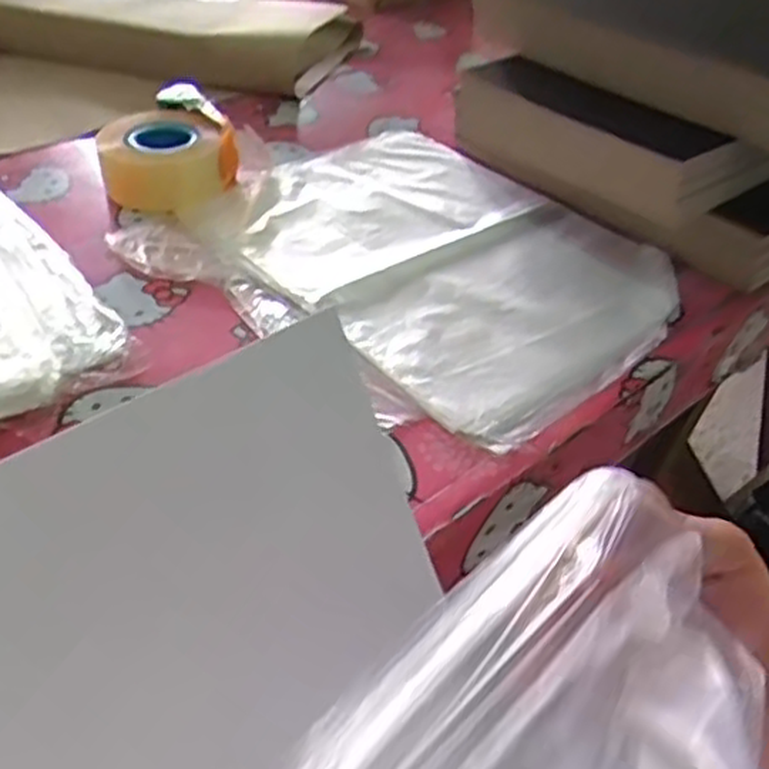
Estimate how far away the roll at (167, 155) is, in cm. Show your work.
Edge pixels: (98, 159), (237, 159)
True span ≈ 13.8 cm
Span in the image = 237 − 98 = 139 px
Focal length ≈ 800 px
Depth = focal length × true span ÷ span in the image = 800 × 13.8 ÷ 139 = 79.4 cm
